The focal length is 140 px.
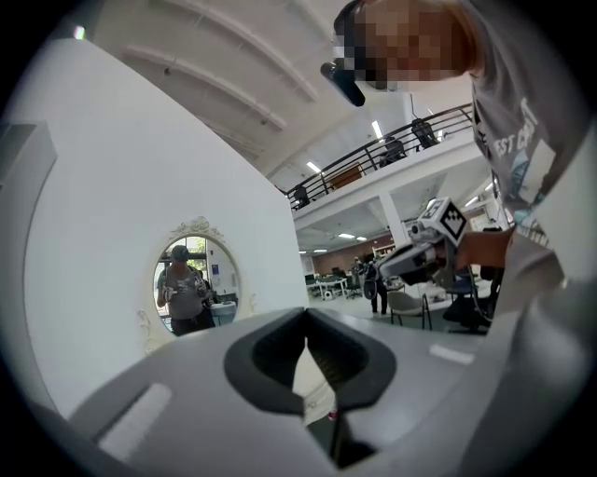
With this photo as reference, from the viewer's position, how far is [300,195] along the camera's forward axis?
4.463 m

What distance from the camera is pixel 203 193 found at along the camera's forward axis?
2.610 ft

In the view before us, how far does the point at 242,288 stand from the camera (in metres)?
0.821

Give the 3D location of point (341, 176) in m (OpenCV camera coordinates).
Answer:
(1.088, -1.673, 3.548)

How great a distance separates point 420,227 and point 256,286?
0.942 metres

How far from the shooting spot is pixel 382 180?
271.0 centimetres

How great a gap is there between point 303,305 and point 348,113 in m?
5.495

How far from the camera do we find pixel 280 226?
1.369m

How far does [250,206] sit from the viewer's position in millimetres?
1117

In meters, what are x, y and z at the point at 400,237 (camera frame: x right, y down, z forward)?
(1.958, -0.024, 2.455)

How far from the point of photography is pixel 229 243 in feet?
2.797

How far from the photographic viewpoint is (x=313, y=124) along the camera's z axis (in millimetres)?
4206

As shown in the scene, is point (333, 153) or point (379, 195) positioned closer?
point (379, 195)

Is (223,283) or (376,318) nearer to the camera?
(223,283)

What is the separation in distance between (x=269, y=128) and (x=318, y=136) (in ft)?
5.957

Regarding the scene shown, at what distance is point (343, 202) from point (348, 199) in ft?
0.419

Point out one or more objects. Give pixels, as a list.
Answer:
- oval mirror (194, 275)

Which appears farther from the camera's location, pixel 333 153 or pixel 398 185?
pixel 333 153
